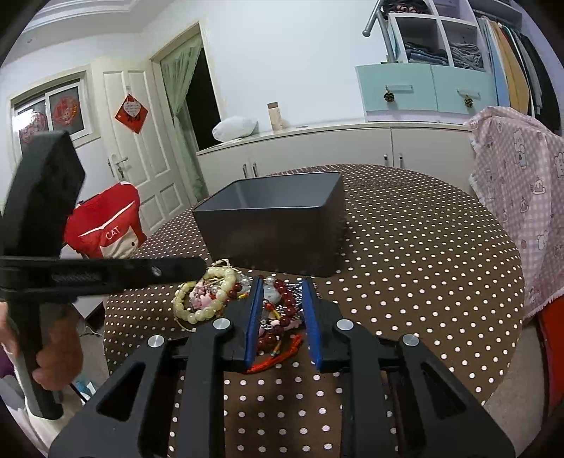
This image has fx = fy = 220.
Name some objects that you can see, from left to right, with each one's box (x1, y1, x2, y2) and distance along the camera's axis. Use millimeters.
red bag: [64, 182, 147, 259]; 775 mm
white door: [92, 58, 190, 234]; 1680 mm
red door decoration: [115, 94, 148, 134]; 1437 mm
green curtain: [160, 34, 209, 201]; 1621 mm
black plastic box: [193, 172, 345, 277]; 171 mm
white plastic bag: [212, 116, 257, 142]; 1382 mm
red cord bracelet: [246, 334, 303, 374]; 135 mm
white door: [247, 128, 392, 176]; 862 mm
beige bottle: [268, 102, 283, 132]; 1296 mm
white door: [392, 128, 474, 194]; 713 mm

